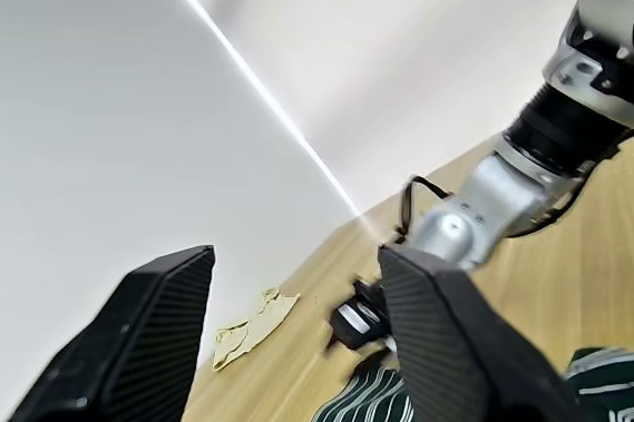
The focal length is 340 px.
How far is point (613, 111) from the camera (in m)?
0.20
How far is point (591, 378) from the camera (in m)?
0.23
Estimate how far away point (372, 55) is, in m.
0.82
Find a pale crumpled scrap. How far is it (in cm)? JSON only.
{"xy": [253, 325], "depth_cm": 74.0}
